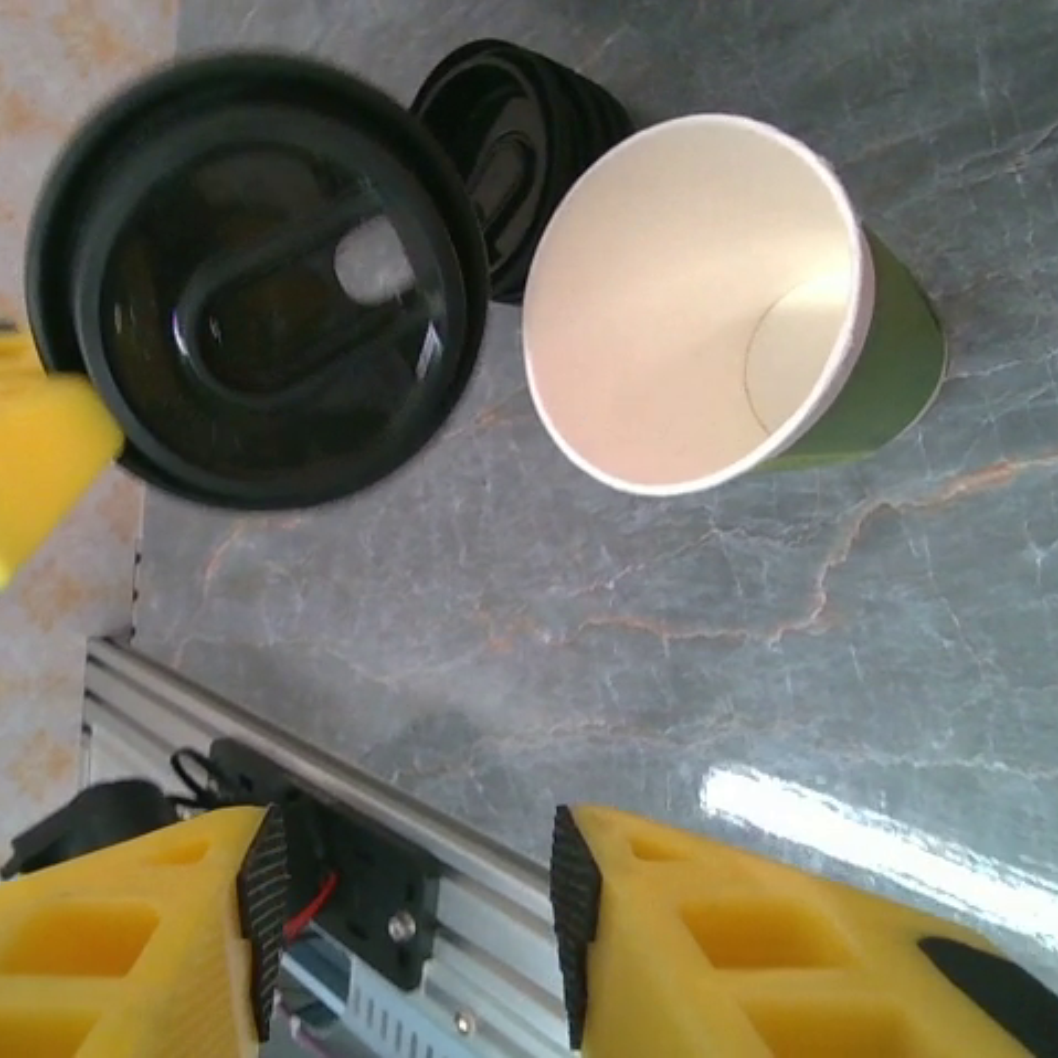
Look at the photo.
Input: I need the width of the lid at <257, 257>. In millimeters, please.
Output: 75 millimeters
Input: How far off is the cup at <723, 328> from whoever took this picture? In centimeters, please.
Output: 28.6 centimeters
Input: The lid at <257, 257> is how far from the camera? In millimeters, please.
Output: 153 millimeters
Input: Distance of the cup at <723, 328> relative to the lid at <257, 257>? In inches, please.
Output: 7.3 inches
